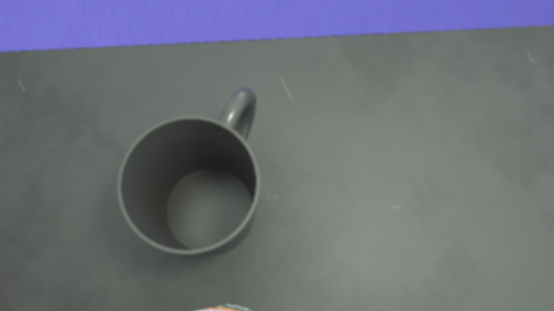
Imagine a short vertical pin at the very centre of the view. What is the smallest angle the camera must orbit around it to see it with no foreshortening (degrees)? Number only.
75
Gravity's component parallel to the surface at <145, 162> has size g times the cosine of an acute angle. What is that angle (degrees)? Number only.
3
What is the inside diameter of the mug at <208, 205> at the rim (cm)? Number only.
6.8
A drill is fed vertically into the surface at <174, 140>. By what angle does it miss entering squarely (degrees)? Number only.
87
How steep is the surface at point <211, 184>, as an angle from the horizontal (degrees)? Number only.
0
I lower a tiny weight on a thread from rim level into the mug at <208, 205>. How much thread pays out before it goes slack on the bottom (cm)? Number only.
8.6
